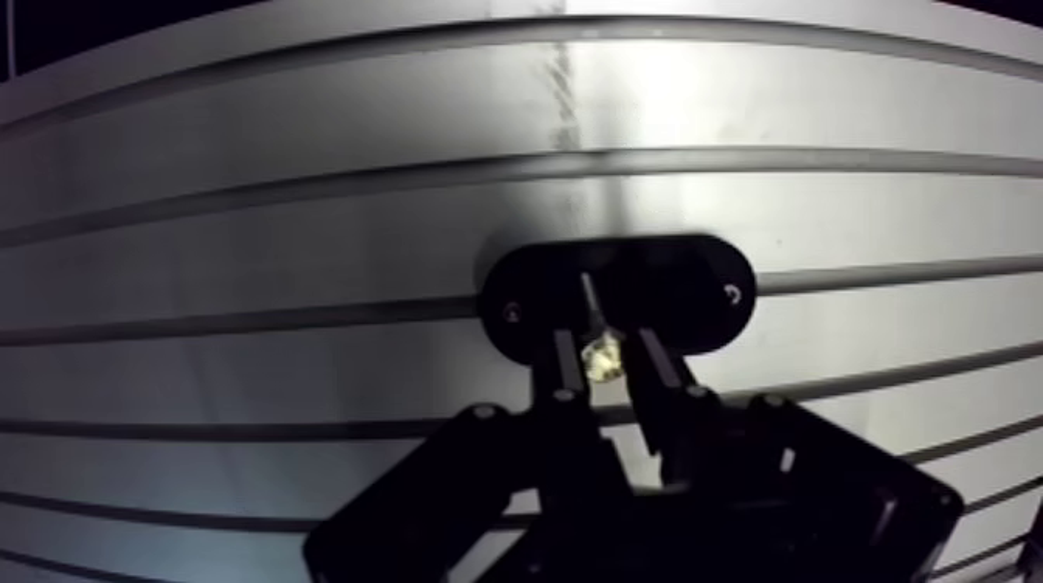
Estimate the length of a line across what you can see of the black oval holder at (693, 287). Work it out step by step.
Real size: about 10.6 cm
Edge pixels: (475, 306), (757, 290)
Size in the image = sqrt((757 - 475)^2 + (306 - 290)^2) = 282 px
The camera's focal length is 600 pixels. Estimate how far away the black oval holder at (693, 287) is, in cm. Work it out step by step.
Depth = focal length * real size / size in the image = 600 * 10.6 / 282 = 22.6 cm
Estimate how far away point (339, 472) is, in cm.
24.1
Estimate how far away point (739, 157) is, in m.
0.211
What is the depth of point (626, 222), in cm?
21.4
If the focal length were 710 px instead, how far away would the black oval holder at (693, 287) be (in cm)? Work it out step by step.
Depth = focal length * real size / size in the image = 710 * 10.6 / 282 = 26.7 cm
